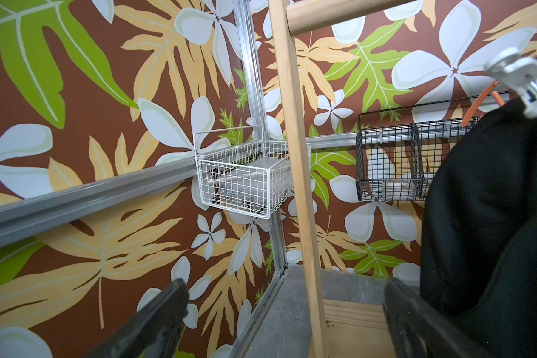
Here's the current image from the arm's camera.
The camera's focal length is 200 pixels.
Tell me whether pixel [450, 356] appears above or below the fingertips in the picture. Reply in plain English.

Pixel [450, 356] appears below the fingertips in the picture.

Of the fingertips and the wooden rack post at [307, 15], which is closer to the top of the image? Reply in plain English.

The wooden rack post at [307, 15] is nearer the top of the image than the fingertips.

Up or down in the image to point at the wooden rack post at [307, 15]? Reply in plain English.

Up, toward the wooden rack post at [307, 15].

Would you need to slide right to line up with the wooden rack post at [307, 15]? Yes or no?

Yes

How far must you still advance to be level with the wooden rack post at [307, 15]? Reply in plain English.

0.208 m from the fingertips.

